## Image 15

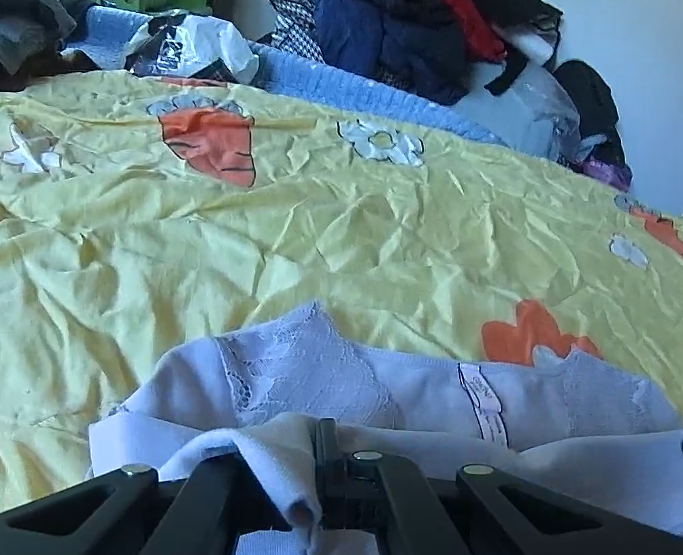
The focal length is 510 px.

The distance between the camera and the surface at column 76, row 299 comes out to 0.22 m.
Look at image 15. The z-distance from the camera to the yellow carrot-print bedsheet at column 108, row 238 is 0.27 m.
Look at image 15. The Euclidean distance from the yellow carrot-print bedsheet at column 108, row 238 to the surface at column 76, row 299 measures 0.06 m.
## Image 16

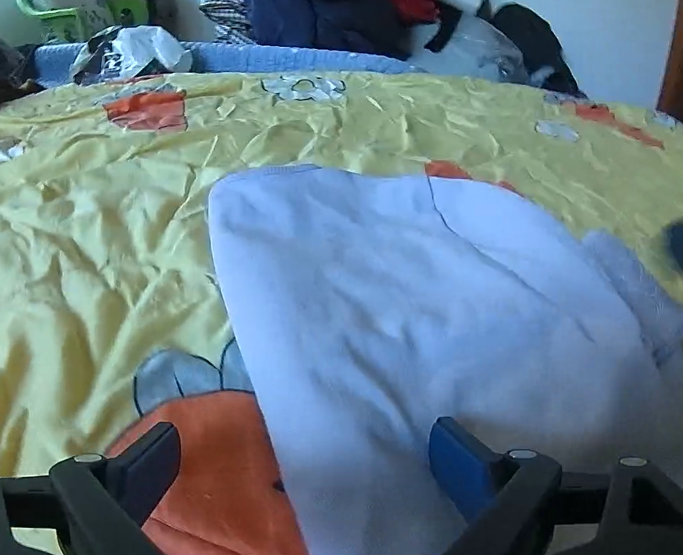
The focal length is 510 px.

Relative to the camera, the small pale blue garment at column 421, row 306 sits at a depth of 0.20 m.
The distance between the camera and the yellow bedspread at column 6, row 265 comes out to 0.22 m.
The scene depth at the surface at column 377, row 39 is 1.37 m.
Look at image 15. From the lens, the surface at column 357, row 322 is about 0.27 m away.
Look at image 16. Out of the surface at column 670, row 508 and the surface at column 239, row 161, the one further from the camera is the surface at column 239, row 161.
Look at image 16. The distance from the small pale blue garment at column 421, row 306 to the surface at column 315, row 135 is 0.26 m.
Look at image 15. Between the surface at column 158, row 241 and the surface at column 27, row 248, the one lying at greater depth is the surface at column 158, row 241.
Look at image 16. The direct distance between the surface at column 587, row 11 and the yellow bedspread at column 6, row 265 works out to 2.10 m.
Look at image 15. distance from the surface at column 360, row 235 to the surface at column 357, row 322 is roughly 0.09 m
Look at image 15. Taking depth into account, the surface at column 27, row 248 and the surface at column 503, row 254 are 0.33 m apart.
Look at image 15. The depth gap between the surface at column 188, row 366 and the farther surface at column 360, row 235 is 0.15 m.
